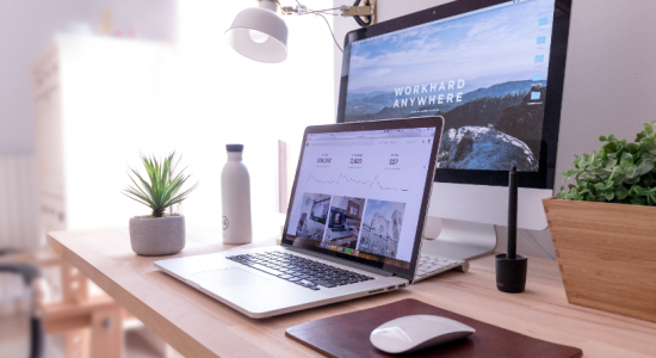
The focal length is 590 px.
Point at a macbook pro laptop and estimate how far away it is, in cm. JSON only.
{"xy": [360, 205], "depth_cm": 88.2}
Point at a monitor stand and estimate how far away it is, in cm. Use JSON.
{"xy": [462, 240], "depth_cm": 103.0}
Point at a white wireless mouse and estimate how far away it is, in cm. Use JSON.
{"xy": [416, 333], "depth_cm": 58.1}
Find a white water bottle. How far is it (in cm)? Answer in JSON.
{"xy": [235, 198], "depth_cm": 108.8}
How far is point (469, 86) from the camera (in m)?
0.959
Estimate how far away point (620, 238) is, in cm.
66.5
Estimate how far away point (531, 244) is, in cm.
104.9
